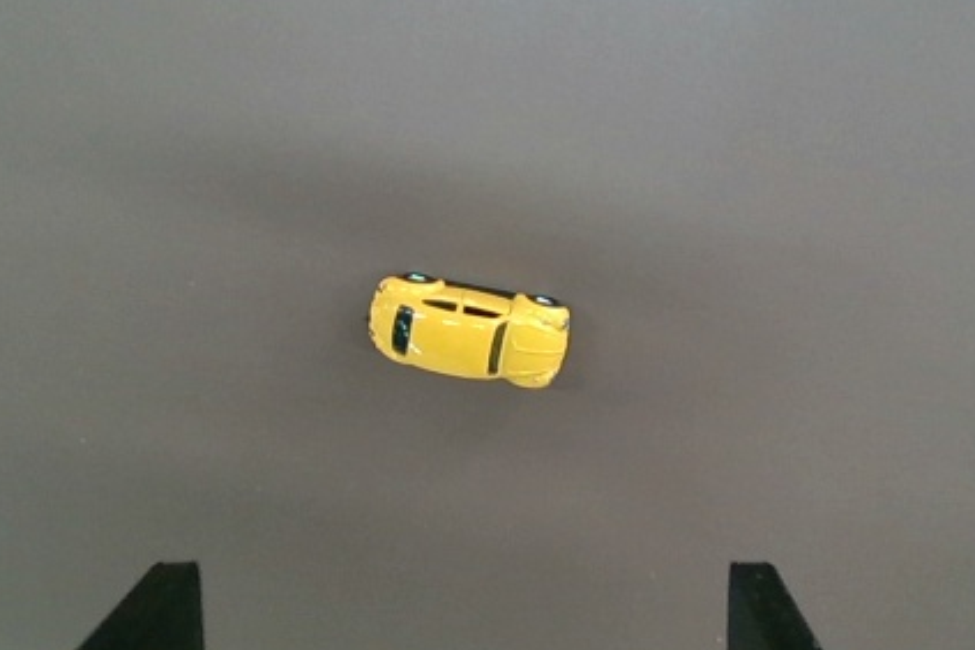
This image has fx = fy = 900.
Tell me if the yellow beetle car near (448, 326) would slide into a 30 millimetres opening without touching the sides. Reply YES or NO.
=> NO
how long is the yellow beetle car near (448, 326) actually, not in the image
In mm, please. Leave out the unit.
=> 104
